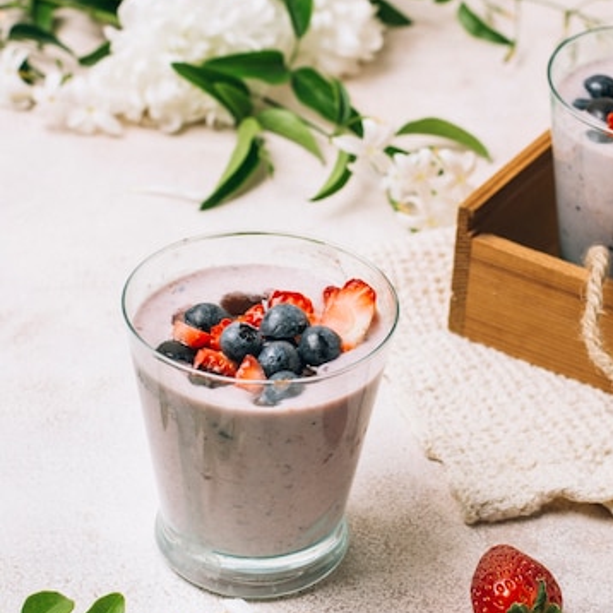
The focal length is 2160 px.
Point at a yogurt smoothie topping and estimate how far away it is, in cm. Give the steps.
Position in the image: (271, 336)
Edge pixels: (160, 353), (372, 319)
Size in pixels = √((372 − 160)² + (353 − 319)²) = 215 px
Real size ≈ 6.6 cm
Depth = focal length × real size ÷ size in pixels = 2160 × 6.6 ÷ 215 = 66.3 cm
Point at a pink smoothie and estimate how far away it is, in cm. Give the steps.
Position in the image: (247, 439)
Edge pixels: (220, 267), (278, 555)
Size in pixels = √((278 − 220)² + (555 − 267)²) = 294 px
Real size ≈ 9.1 cm
Depth = focal length × real size ÷ size in pixels = 2160 × 9.1 ÷ 294 = 66.9 cm
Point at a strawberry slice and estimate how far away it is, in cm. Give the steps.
Position in the image: (350, 310)
Edge pixels: (345, 350), (353, 278)
Size in pixels = √((353 − 345)² + (350 − 278)²) = 72 px
Real size ≈ 2.3 cm
Depth = focal length × real size ÷ size in pixels = 2160 × 2.3 ÷ 72 = 69.0 cm
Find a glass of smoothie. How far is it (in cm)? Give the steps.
Position in the image: (255, 401)
Edge pixels: (249, 596), (262, 233)
Size in pixels = √((262 − 249)² + (596 − 233)²) = 363 px
Real size ≈ 11.3 cm
Depth = focal length × real size ÷ size in pixels = 2160 × 11.3 ÷ 363 = 67.2 cm
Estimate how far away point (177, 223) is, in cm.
88.4
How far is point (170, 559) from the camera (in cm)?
70.2
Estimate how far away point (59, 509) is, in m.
0.72
